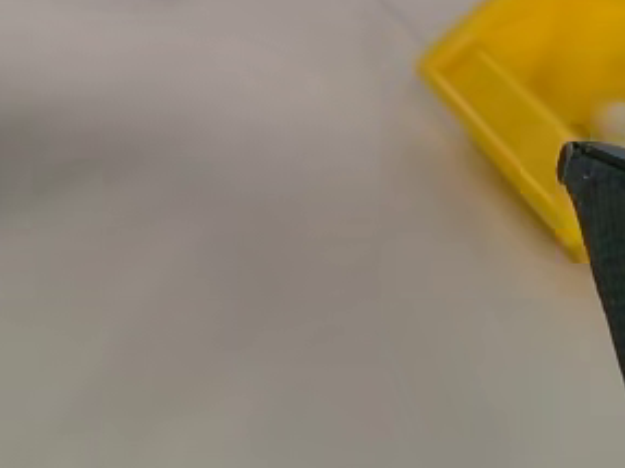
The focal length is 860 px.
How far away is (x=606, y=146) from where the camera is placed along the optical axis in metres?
0.103

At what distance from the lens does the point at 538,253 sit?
35.1 centimetres

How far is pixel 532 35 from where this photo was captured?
0.390 m

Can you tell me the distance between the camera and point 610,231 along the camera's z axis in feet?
0.320
